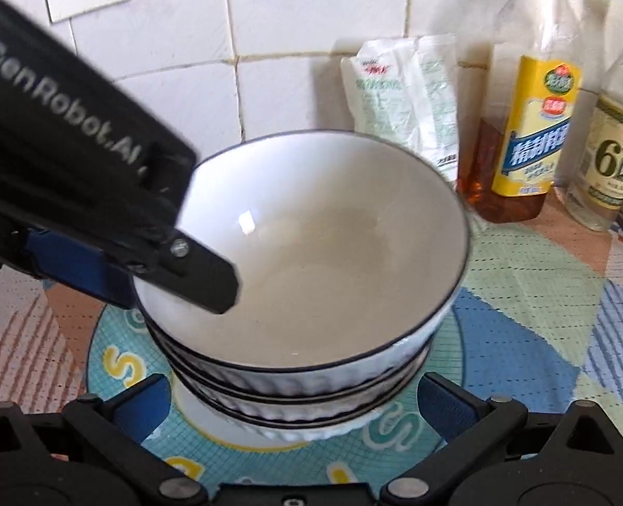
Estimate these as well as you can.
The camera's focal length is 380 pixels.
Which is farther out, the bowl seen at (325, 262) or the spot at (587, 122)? The spot at (587, 122).
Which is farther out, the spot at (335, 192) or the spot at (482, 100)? The spot at (482, 100).
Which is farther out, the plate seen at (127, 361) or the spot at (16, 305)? The spot at (16, 305).
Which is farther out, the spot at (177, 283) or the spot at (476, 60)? The spot at (476, 60).
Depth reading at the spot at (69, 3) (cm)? 24.5 centimeters.
